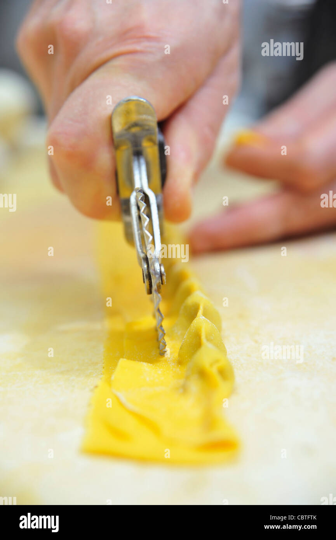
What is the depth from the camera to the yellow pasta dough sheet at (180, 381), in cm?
21.5
